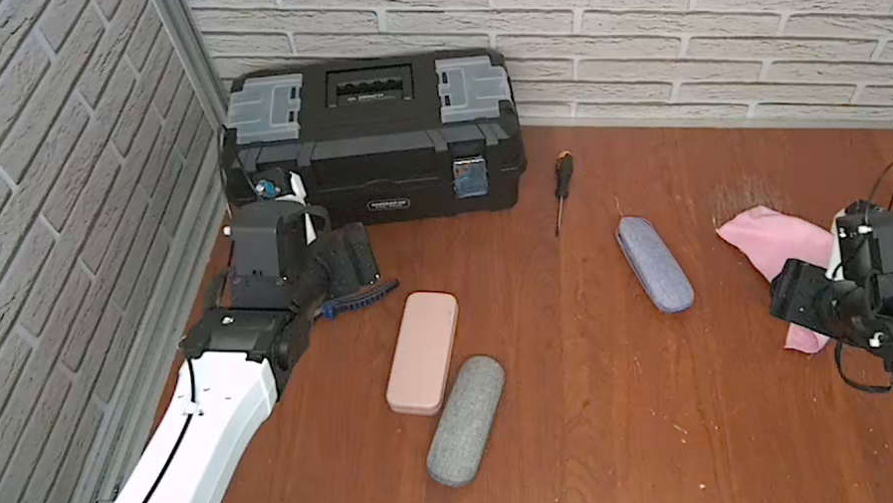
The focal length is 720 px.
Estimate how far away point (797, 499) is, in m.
0.851
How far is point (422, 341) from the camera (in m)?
0.944
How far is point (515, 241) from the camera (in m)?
1.081
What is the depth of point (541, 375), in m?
0.943
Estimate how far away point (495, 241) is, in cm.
108.1
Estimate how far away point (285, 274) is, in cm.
62.5
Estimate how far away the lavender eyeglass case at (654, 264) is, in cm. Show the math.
Physical size ≈ 16.3 cm
Endpoints: (624, 217), (684, 312)
Size in pixels = √((684 - 624)² + (312 - 217)²) = 112 px
Distance = focal length · physical size / size in pixels = 720 · 16.3 / 112 = 104.8 cm
